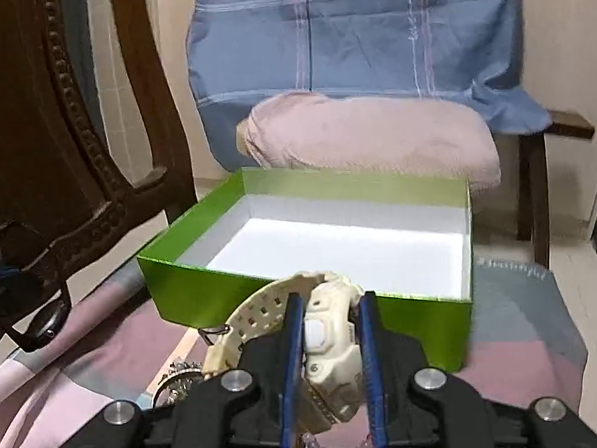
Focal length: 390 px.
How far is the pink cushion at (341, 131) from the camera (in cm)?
58.8
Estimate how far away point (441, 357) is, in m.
0.26
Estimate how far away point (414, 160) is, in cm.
46.0
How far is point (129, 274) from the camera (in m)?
0.34
